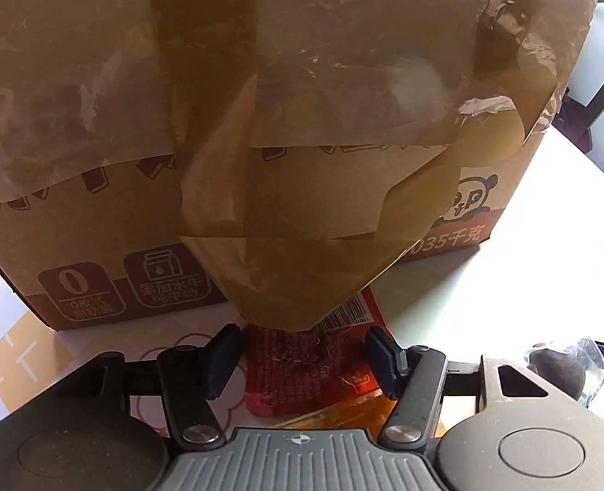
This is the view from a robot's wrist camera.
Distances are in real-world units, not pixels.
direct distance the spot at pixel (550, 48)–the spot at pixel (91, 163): 173 millimeters
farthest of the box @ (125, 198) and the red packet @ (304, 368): The red packet
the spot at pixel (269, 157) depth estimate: 101 millimeters
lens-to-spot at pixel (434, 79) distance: 95 millimeters
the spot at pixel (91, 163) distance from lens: 84 millimeters
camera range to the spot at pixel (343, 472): 50 millimeters
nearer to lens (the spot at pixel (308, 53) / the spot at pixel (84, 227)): The spot at pixel (308, 53)
